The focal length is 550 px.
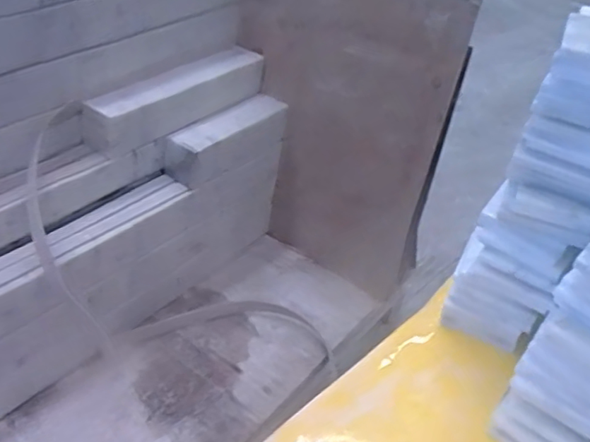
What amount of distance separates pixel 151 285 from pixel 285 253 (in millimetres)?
417

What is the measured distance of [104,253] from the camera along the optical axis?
1.198 metres

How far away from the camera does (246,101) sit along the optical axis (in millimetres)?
1503

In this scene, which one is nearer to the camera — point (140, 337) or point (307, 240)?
point (140, 337)

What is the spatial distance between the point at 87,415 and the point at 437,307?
33.42 inches

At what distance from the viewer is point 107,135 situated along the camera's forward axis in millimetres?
1242

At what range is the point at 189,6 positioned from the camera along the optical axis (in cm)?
137.5

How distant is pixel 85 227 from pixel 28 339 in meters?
0.261

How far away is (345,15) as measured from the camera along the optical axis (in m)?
1.322

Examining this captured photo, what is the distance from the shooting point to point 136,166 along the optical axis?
4.351 feet

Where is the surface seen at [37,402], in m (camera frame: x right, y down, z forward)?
(-0.567, 0.399, 1.228)

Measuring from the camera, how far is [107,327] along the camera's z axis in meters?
1.321

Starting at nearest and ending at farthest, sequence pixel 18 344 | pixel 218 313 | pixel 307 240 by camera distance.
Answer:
pixel 18 344 < pixel 218 313 < pixel 307 240

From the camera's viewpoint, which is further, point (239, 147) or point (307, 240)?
point (307, 240)

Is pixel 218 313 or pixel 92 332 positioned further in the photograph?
pixel 218 313

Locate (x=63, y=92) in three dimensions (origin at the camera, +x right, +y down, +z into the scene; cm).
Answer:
(-49.7, -27.7, 119.3)

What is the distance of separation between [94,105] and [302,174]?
58.4 cm

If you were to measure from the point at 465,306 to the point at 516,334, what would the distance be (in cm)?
7.1

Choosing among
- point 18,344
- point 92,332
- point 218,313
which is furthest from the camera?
point 218,313

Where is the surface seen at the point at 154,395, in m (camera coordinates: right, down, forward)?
(-0.319, 0.397, 1.263)

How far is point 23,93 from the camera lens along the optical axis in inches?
44.78

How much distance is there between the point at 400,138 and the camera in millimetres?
1338

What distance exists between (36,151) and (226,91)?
48.4cm
